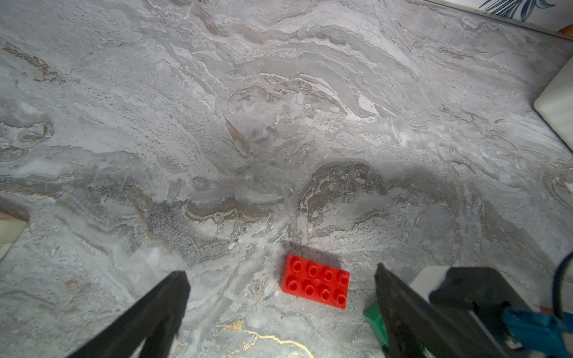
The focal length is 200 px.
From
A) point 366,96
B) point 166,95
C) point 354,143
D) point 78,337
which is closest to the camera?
point 78,337

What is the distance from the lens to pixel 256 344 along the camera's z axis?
187 mm

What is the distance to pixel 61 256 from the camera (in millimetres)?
176

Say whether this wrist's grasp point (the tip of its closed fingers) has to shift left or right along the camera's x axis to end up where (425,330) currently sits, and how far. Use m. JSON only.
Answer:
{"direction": "right", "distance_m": 0.048}

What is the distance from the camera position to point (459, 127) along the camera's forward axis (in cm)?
30.5

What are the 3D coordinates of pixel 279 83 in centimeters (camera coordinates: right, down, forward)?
(-0.4, -10.7, 26.6)

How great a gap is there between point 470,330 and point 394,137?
8.35 inches

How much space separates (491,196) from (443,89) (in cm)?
16.4

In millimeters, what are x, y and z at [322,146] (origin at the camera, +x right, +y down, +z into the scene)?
(51, -28, 254)

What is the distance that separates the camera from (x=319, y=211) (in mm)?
232

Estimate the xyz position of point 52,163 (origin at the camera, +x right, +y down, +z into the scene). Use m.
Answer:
(-0.223, -0.006, 0.194)

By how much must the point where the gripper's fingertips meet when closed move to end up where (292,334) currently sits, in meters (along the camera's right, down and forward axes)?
(0.010, 0.100, 0.099)

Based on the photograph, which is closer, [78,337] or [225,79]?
[78,337]

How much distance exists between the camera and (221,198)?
0.705 feet

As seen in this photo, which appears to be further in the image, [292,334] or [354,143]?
[354,143]

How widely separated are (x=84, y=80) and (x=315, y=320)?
34.5cm

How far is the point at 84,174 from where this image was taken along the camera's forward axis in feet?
0.645

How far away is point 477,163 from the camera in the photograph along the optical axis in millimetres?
293

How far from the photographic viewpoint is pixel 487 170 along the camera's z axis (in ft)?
0.961

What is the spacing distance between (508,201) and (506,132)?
111mm

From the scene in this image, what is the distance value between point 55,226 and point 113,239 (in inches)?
1.95

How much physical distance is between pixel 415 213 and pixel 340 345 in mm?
166

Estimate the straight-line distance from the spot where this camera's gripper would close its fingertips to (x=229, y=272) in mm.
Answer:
124

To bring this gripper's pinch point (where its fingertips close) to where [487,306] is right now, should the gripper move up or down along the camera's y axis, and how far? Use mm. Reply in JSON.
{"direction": "down", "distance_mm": 28}

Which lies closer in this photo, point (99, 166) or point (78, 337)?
point (78, 337)

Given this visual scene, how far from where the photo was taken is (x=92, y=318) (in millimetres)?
169

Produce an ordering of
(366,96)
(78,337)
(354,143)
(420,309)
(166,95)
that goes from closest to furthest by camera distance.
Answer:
(420,309)
(78,337)
(166,95)
(354,143)
(366,96)
